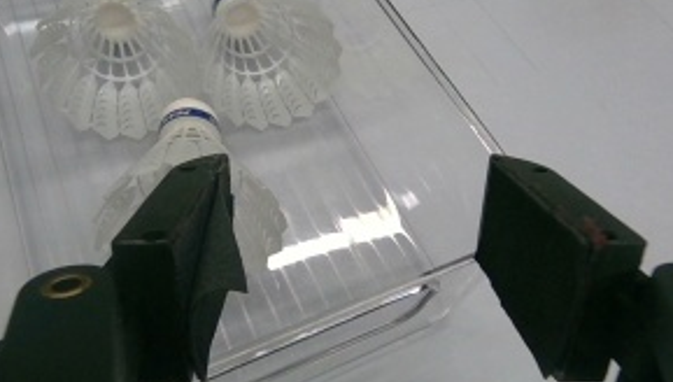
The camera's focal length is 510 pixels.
### Tell me how far into the scene the spot at pixel (362,59) sits, measured from the camera. [cm] Tell me briefly.
28.6 cm or so.

### which of the spot at pixel (40,250) and the spot at pixel (641,78) does the camera see from farther away
Tell me briefly.
My answer is the spot at pixel (641,78).

### Can you tell how far the spot at pixel (478,85) is from the camera? [cm] Tell me briefly.
That's 28.9 cm.

### Range to the spot at pixel (508,64)? [cm] Tell me briefly.
It's about 30.2 cm away.

